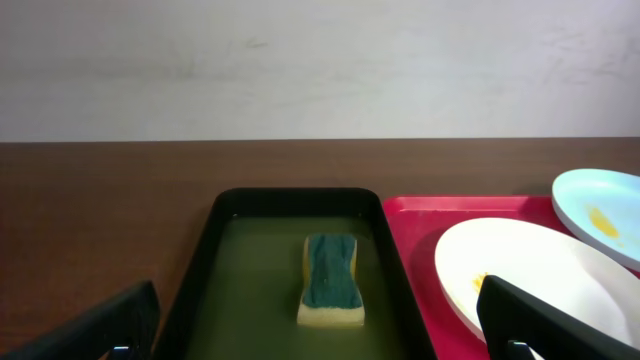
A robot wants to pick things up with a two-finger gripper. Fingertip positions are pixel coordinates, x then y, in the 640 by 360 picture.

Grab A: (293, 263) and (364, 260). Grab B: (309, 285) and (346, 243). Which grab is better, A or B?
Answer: A

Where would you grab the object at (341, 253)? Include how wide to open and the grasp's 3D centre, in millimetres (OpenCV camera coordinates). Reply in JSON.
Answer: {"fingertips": [[291, 283], [365, 283]], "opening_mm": 70, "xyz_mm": [7, 96, 304]}

